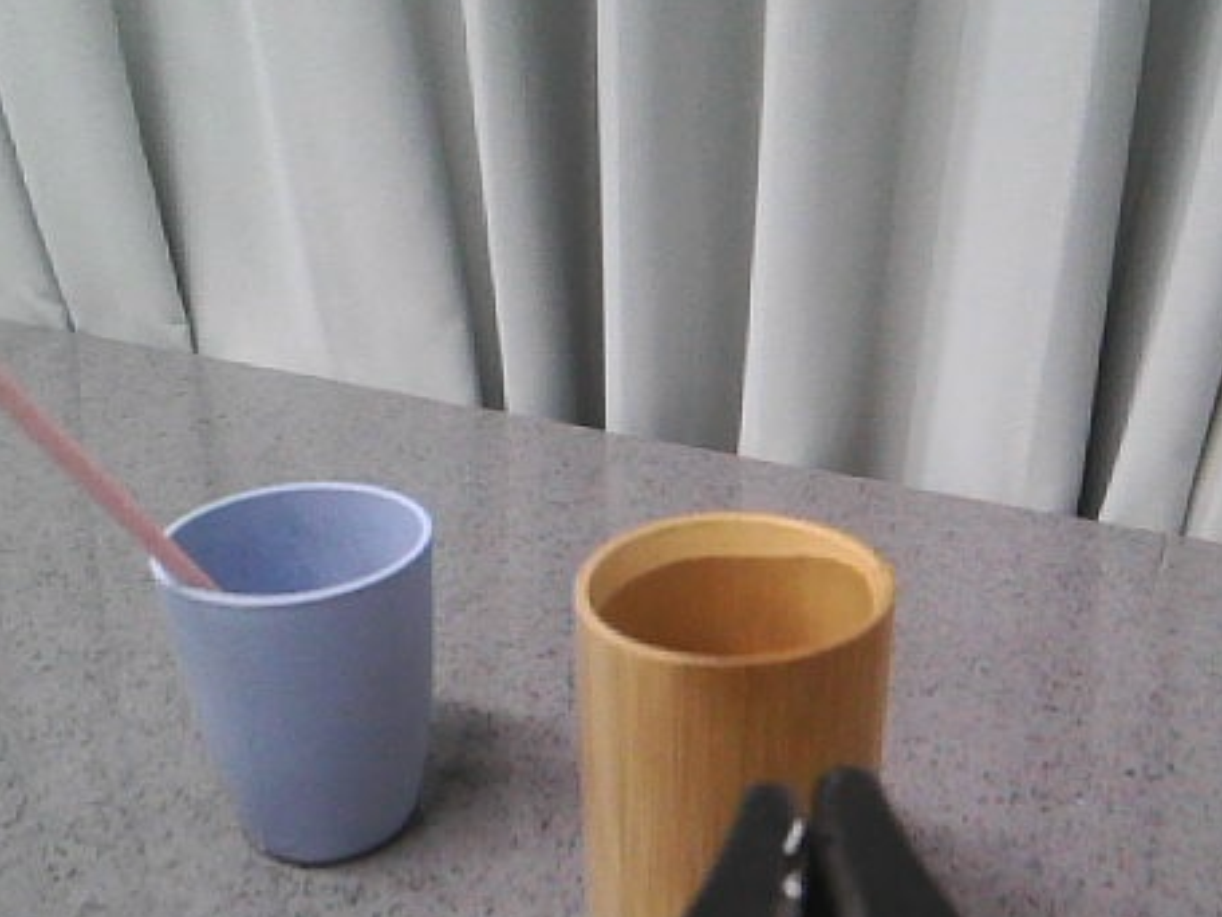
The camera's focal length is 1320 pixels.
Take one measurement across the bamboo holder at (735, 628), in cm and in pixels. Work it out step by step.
Real size ≈ 7.6 cm
Edges: (582, 757), (880, 757)
Apparent size = 880 - 582 = 298 px
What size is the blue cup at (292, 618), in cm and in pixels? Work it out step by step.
Real size ≈ 11.8 cm
Edges: (292, 486), (292, 862)
Apparent size = 862 - 486 = 376 px
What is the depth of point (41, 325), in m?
0.854
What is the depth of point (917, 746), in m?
0.494
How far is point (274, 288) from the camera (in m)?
0.795
